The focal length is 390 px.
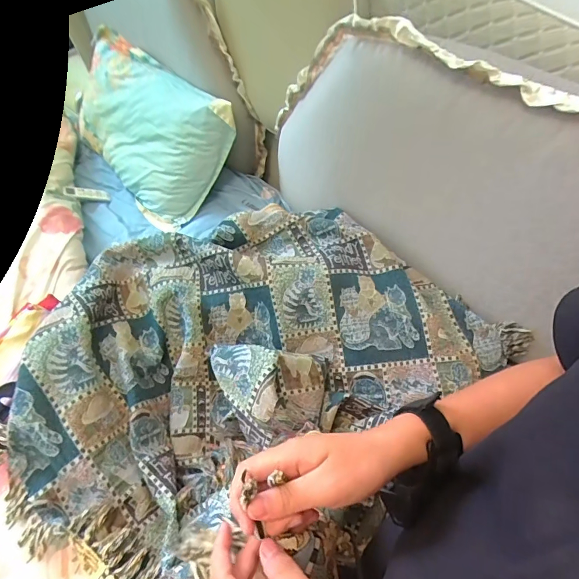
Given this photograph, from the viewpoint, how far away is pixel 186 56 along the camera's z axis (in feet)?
3.314

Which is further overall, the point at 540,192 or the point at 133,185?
the point at 133,185

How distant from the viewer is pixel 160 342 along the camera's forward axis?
0.820m

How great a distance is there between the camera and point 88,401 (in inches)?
26.77

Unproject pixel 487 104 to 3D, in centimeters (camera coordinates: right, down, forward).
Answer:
(29.6, -27.6, 57.7)

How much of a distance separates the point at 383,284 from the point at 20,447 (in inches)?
28.18

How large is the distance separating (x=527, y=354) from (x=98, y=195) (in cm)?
120.8

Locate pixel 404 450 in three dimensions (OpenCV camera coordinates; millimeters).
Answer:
(86, 121, 290)

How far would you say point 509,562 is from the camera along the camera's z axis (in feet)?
0.586

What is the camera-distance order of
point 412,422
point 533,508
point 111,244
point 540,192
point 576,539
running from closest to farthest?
1. point 576,539
2. point 533,508
3. point 412,422
4. point 540,192
5. point 111,244

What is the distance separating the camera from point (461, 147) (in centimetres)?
64.6

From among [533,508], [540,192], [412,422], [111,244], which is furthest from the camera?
[111,244]

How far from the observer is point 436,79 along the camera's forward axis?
0.589m

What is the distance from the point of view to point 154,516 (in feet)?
2.124

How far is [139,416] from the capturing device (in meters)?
0.717

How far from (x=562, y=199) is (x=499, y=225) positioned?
0.325 feet

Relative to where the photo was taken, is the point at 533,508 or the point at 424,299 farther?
the point at 424,299

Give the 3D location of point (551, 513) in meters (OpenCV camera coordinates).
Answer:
(0.116, 0.099, 0.171)

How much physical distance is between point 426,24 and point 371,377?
667mm

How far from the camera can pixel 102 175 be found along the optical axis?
1.242 meters

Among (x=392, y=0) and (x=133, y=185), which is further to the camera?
(x=133, y=185)

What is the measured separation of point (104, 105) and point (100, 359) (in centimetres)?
82.9

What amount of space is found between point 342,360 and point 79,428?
48.1 centimetres
